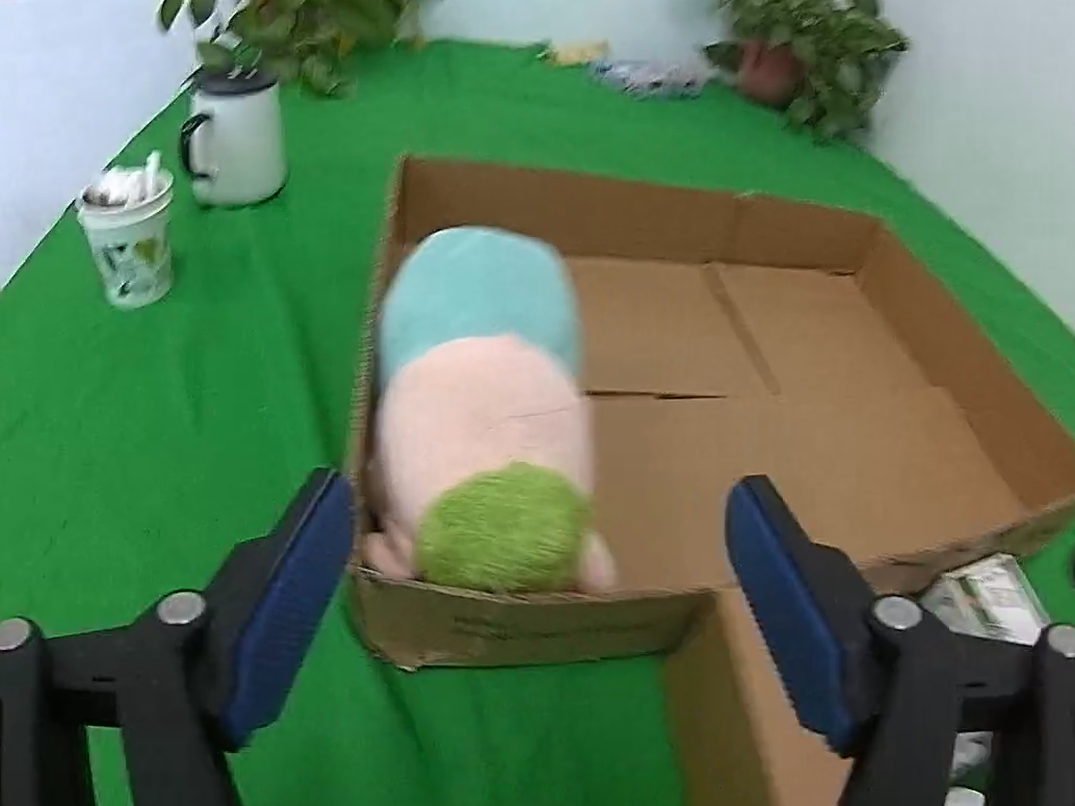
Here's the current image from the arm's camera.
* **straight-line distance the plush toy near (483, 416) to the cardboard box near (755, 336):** 12.4 inches
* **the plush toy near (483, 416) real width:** 3.4 inches
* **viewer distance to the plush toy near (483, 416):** 9.1 inches
